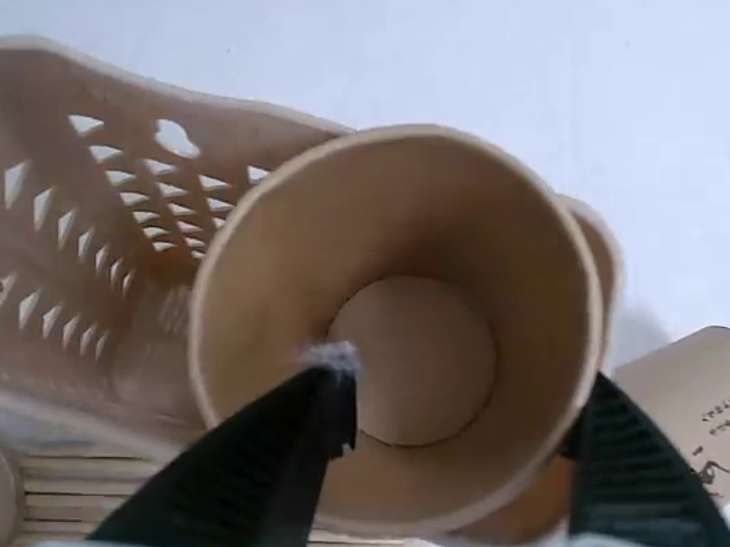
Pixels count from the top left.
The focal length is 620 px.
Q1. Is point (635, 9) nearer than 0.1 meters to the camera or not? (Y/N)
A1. N.

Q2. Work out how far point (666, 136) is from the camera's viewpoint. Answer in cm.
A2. 29.0 centimeters.

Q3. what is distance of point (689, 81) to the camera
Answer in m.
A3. 0.293 meters.

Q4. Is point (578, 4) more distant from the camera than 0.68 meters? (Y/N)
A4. N.

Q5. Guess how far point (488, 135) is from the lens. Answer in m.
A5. 0.298 meters.

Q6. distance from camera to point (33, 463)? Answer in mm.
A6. 290 millimeters.

